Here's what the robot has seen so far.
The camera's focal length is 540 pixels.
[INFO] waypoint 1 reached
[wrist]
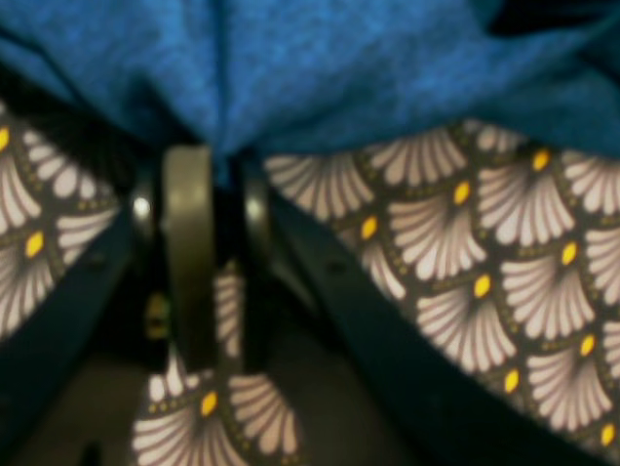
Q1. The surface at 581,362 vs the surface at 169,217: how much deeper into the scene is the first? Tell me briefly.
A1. By about 78 millimetres.

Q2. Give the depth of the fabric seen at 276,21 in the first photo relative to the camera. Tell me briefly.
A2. The depth is 108 millimetres.

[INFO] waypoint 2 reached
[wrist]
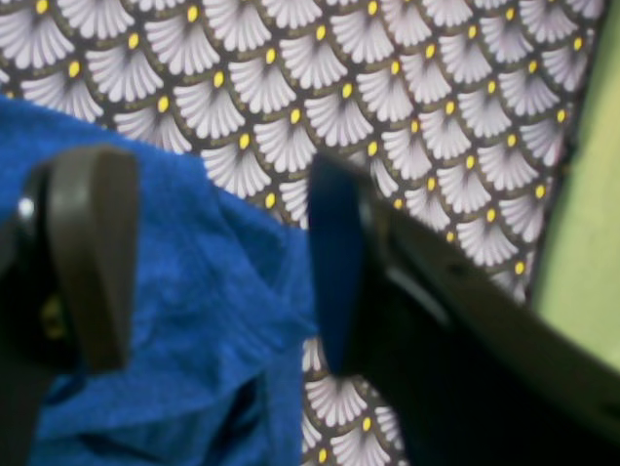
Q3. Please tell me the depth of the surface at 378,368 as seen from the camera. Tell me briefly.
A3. Looks like 97 millimetres.

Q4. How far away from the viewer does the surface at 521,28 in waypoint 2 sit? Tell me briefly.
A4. Estimated at 288 millimetres.

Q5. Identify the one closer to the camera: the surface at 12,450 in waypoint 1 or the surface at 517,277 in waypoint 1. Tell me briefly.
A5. The closer one is the surface at 12,450 in waypoint 1.

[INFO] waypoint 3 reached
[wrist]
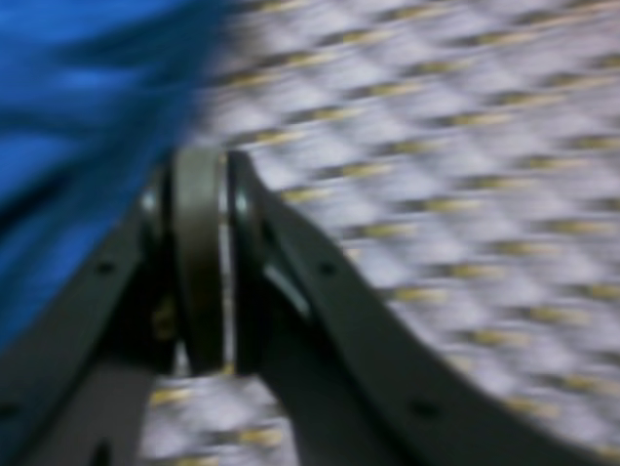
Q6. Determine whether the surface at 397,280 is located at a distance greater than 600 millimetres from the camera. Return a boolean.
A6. False

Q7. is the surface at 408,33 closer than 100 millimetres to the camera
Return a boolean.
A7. False

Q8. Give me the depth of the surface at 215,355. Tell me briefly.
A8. About 102 millimetres from the camera.

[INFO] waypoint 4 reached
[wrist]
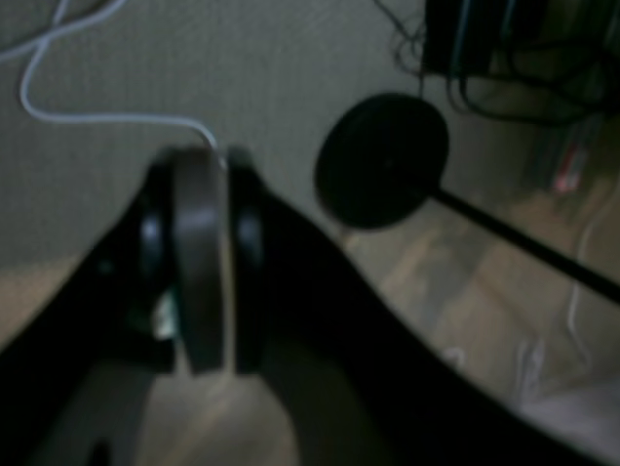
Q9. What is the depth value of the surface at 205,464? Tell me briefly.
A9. 498 millimetres from the camera.

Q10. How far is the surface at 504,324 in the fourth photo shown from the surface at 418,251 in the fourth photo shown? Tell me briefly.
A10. 197 millimetres

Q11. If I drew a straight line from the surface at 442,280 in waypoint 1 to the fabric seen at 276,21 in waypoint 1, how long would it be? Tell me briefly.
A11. I'd say 85 millimetres.

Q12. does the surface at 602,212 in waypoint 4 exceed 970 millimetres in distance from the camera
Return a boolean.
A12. False

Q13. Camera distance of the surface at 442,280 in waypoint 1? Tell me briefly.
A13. Approximately 155 millimetres.

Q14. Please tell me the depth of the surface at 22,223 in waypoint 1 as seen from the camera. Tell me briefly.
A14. 124 millimetres, roughly.

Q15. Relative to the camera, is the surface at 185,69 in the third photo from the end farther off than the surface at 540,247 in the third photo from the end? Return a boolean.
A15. False

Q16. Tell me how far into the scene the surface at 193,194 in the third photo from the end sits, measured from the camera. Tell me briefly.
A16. Estimated at 203 millimetres.

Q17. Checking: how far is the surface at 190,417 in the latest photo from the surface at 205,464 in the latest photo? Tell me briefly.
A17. approx 68 millimetres

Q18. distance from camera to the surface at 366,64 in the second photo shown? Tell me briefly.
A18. Approximately 250 millimetres.

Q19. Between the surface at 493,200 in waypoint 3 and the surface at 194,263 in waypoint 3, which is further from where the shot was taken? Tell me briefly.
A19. That's the surface at 493,200 in waypoint 3.

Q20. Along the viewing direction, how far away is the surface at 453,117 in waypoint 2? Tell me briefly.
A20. Maybe 272 millimetres.

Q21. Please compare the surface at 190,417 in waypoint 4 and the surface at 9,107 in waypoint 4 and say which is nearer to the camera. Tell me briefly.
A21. The surface at 9,107 in waypoint 4 is closest.

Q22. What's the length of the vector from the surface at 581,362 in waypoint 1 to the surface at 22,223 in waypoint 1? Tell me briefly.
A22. Straight line: 161 millimetres.

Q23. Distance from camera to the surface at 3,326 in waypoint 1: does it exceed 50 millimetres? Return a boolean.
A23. True

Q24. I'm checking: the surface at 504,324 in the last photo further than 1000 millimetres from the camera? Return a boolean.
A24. False

